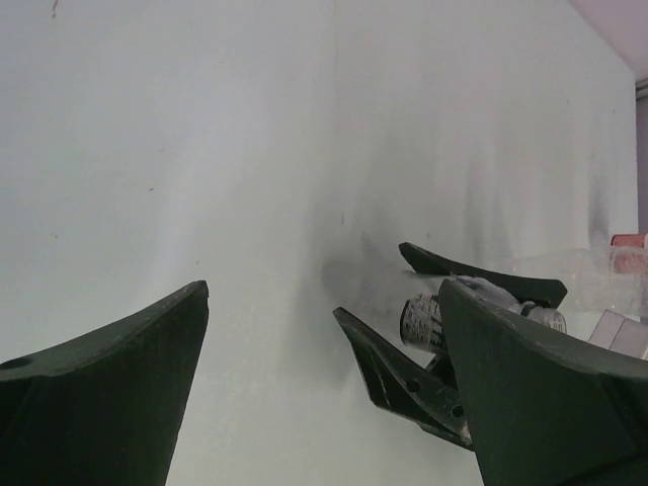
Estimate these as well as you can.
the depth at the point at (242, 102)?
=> Approx. 29.5 centimeters
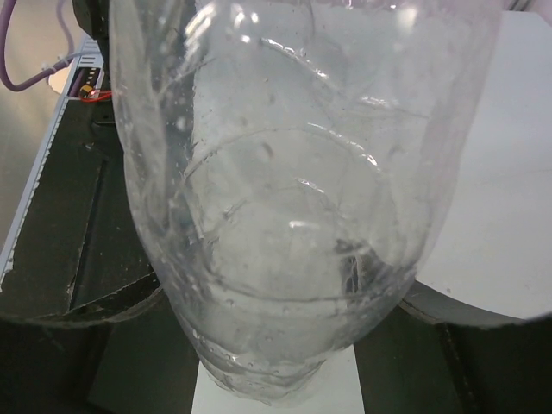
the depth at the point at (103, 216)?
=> Approx. 32.7 centimeters
